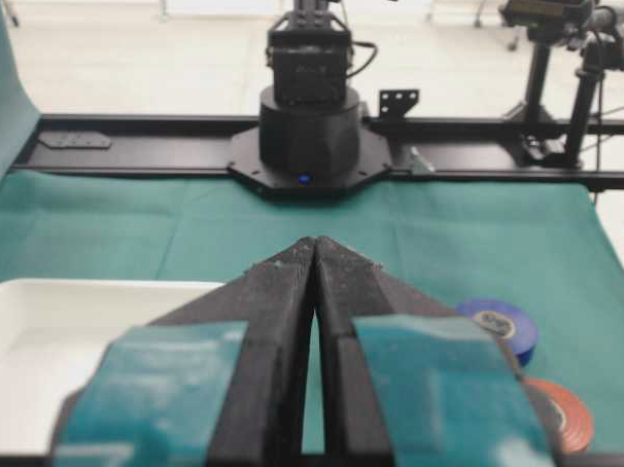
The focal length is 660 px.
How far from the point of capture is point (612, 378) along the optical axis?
90 millimetres

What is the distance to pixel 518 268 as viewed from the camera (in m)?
0.68

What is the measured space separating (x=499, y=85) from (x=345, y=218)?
8.949 ft

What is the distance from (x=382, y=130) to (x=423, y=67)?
2639 millimetres

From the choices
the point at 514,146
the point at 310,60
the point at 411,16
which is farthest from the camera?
the point at 411,16

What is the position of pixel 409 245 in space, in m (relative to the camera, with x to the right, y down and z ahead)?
(0.107, 0.013, 0.721)

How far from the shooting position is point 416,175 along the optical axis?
0.84 m

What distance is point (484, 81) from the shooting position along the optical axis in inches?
129.44

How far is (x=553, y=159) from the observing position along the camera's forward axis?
0.91 meters

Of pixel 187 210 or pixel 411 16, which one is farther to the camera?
pixel 411 16

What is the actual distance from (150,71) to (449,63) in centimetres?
159.0

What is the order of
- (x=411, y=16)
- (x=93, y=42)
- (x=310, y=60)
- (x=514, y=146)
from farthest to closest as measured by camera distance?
(x=411, y=16), (x=93, y=42), (x=514, y=146), (x=310, y=60)

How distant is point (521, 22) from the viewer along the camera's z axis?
742 millimetres

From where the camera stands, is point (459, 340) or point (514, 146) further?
point (514, 146)

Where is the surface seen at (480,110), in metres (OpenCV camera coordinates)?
(0.753, -0.551, 2.936)

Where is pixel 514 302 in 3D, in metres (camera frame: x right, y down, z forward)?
(0.037, 0.013, 0.121)

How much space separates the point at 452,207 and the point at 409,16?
389.6cm

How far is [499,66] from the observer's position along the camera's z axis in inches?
138.65

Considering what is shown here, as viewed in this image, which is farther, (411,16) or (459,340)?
(411,16)

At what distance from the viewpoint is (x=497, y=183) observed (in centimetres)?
84.9

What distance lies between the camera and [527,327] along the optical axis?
11.6cm

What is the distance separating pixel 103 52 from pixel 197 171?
121.99 inches

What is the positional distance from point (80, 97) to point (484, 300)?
10.325ft
